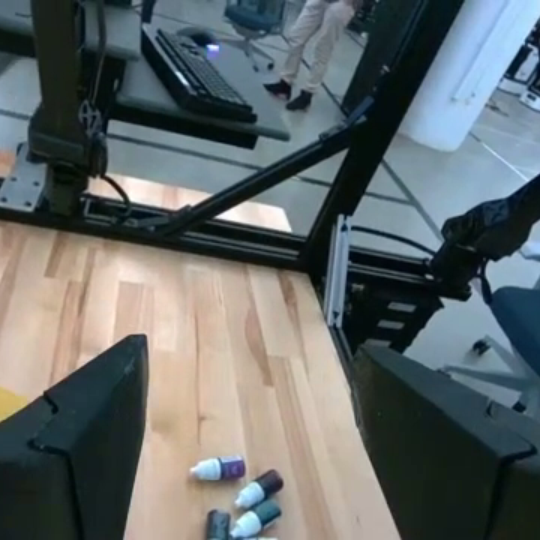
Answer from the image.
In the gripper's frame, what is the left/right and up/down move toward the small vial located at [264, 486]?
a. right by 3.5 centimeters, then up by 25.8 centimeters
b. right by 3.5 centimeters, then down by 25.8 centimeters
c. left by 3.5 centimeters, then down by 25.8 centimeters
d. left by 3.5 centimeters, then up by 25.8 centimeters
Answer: b.
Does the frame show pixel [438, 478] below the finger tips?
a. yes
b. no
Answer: a.
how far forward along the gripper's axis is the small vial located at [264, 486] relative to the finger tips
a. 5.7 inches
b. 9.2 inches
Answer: b.
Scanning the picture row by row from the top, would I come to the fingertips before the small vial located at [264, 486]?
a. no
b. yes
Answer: b.
